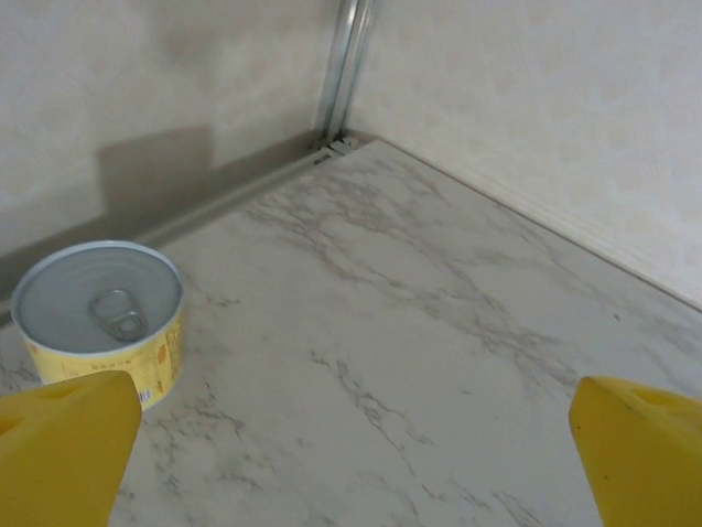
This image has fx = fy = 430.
How far is the spot at pixel (349,260) from where the picture was taken in centimeters? Digits only.
37.1

I want the one farther from the camera, the spot at pixel (151,418) or the spot at pixel (528,287).
spot at pixel (528,287)

Compute the norm of the vector from the spot at pixel (63,352) to the spot at pixel (596,191). Answer in centimeters. Digits only.
48.7

